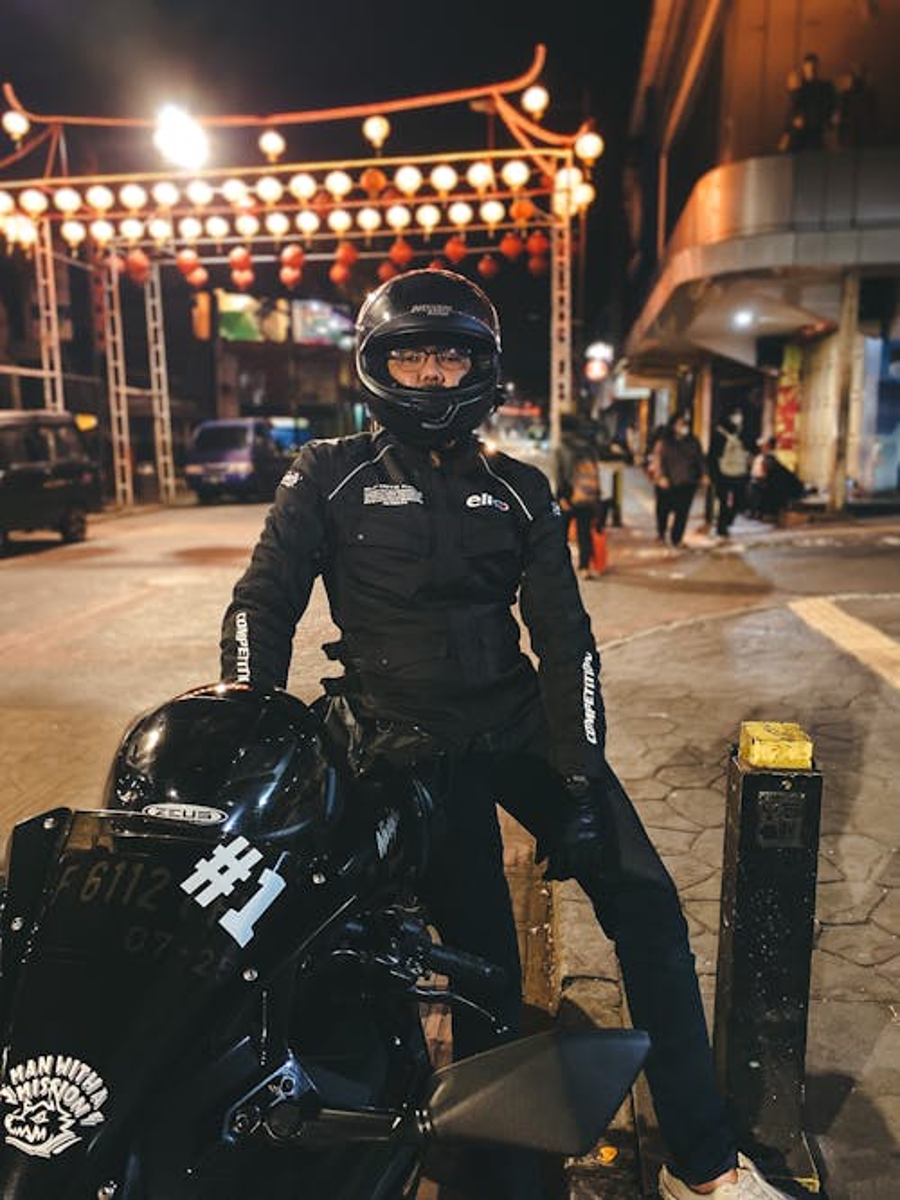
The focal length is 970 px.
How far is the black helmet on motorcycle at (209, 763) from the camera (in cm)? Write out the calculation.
Edges: (115, 751), (343, 799)
Real size ≈ 36.0 cm
Size in pixels = sqrt((343 - 115)^2 + (799 - 751)^2) = 233 px
Distance from the camera = focal length * real size / size in pixels = 970 * 36.0 / 233 = 149.9 cm
